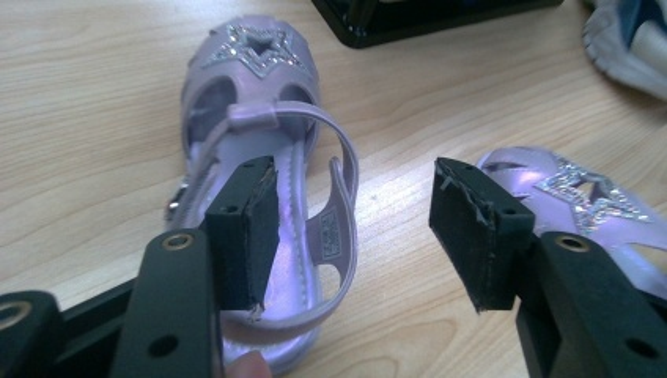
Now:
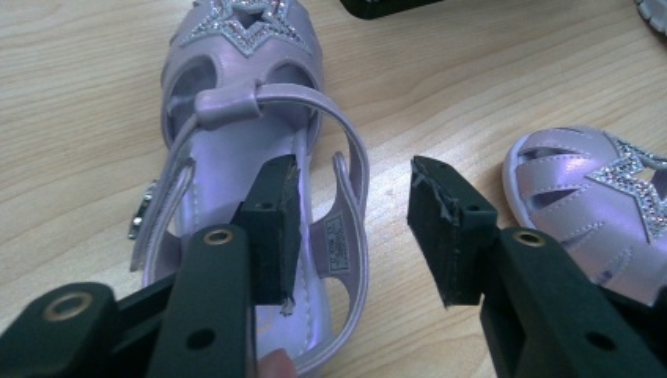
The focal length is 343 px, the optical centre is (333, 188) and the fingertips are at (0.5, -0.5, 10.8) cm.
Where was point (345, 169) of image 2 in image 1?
[340, 169]
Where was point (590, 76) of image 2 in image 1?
[545, 105]
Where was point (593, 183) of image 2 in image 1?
[539, 191]
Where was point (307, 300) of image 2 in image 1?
[303, 282]
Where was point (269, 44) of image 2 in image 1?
[278, 69]
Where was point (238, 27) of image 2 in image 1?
[252, 54]
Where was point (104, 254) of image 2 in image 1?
[126, 242]
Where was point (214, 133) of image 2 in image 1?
[238, 138]
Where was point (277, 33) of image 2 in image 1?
[284, 60]
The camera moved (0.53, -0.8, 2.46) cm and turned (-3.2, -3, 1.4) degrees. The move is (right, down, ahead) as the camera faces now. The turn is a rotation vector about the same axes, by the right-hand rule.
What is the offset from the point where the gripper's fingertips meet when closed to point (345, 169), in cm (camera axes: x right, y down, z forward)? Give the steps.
In image 1: (340, 169)
Lens distortion: small
With the camera's turn undone = (340, 169) rotated by (3.2, 3, -1.4) degrees = (357, 149)
Parallax in y = 149 - 169 = -20 px
Pixels from centre = 149 - 188 = -39 px
Depth = (focal length * move down - pixels from centre * move ahead) / parallax = (343 * (-0.8) - (-39) * 2.46) / (-20) = (-274.4 - (-95.94)) / (-20) = -178.46 / (-20) = 8.9 cm
Right of the camera = (x - centre x) * depth / focal length = (345 - 333) * 8.9 / 343 = 0.3 cm
Down from the camera = (y - centre y) * depth / focal length = (169 - 188) * 8.9 / 343 = -0.5 cm
Offset = (right, down, depth) - fingertips = (0.3, -0.5, 8.9) - (0.5, -0.5, 10.8) = (-0.2, 0.0, -1.9) cm
Would closing now pinch that exact spot? yes
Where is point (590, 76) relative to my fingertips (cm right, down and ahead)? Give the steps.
In image 1: (545, 105)
Lens distortion: small
With the camera's turn undone = (545, 105) rotated by (3.2, 3, -1.4) degrees = (572, 75)
Parallax in x = 572 - 590 = -18 px
Pixels from centre = 572 - 333 = 239 px
Depth = (focal length * move right - pixels from centre * move ahead) / parallax = (343 * 0.53 - 239 * 2.46) / (-18) = (181.79 - 587.94) / (-18) = -406.15 / (-18) = 22.6 cm
Right of the camera: about 17.2 cm
Down from the camera: about -7.5 cm
Offset = (right, down, depth) - fingertips = (17.2, -7.5, 22.6) - (0.5, -0.5, 10.8) = (16.7, -7.0, 11.8) cm
Would closing now pinch that exact spot? no
